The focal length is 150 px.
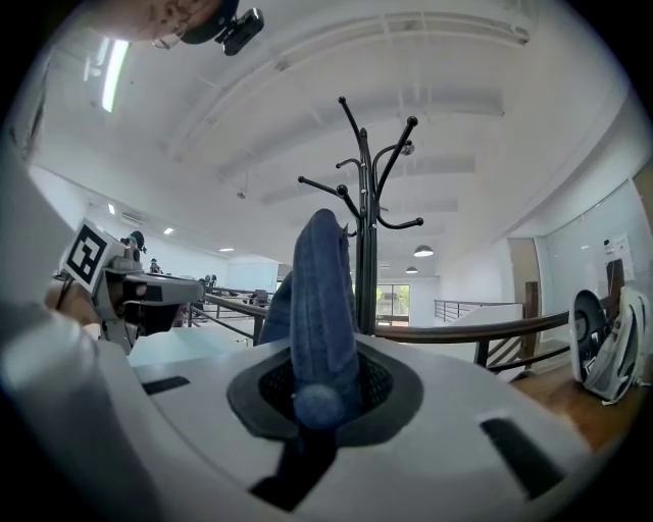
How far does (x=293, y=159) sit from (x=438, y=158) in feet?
9.790

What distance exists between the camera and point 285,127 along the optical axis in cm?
212.6

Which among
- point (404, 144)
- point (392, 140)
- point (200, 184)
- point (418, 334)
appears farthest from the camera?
point (200, 184)

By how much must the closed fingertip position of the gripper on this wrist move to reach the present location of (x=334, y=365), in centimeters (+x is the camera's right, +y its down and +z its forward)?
(1.1, 0.9, -2.9)

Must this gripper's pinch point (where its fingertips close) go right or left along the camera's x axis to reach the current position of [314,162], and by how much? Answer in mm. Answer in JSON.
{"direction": "left", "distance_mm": 261}

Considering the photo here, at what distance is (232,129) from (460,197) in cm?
536.1

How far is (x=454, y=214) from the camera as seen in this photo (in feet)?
12.285

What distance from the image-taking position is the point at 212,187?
3.197 meters

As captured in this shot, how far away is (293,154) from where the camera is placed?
8.898 feet

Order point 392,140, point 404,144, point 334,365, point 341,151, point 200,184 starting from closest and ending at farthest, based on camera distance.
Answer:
point 334,365
point 404,144
point 392,140
point 341,151
point 200,184

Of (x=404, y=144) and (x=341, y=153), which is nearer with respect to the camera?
(x=404, y=144)

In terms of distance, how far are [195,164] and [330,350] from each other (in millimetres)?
4351

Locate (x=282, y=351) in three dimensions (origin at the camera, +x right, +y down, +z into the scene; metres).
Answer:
(-0.026, 0.054, 0.079)

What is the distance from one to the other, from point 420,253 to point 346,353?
431.3 centimetres

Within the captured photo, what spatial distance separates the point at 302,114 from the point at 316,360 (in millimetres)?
2968

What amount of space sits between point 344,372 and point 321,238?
85 mm

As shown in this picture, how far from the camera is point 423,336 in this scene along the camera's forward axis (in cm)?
67.0

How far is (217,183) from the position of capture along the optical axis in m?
3.125

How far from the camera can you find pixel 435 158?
2.421m

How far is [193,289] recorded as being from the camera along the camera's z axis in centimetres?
17.1

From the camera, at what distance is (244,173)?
3095mm

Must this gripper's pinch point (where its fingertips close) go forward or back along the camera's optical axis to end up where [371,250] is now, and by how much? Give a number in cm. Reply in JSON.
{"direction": "forward", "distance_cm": 23.8}

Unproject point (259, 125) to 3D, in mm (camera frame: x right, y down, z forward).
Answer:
(-1152, -2239, 2018)

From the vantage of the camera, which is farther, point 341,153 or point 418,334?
point 341,153

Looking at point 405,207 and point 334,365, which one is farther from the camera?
point 405,207

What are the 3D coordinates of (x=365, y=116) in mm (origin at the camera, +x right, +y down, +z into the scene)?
(585, -2150, 1828)

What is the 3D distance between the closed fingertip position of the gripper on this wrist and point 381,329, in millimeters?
842
